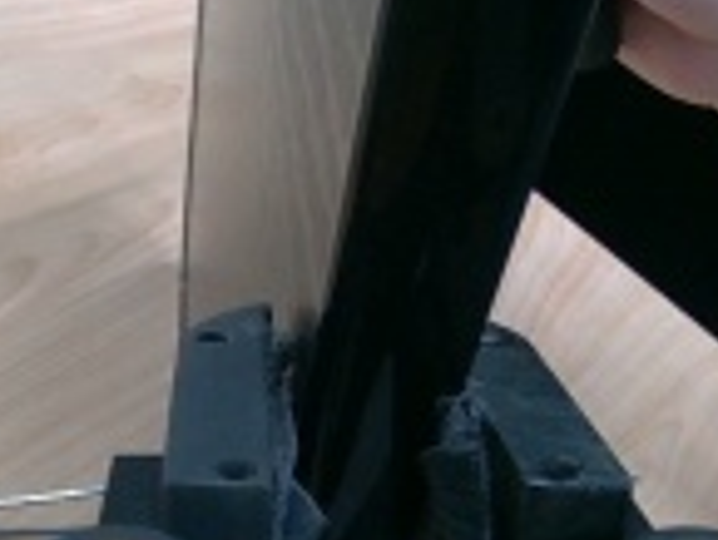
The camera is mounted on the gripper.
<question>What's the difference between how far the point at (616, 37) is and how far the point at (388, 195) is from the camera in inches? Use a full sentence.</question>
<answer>The depth of the point at (616, 37) minus the depth of the point at (388, 195) comes out to 13.8 in.</answer>
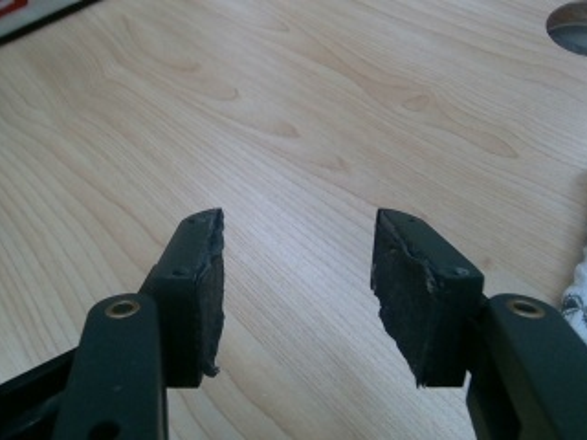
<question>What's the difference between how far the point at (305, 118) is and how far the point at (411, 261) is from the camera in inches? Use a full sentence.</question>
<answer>The depth of the point at (305, 118) minus the depth of the point at (411, 261) comes out to 5.7 in.</answer>
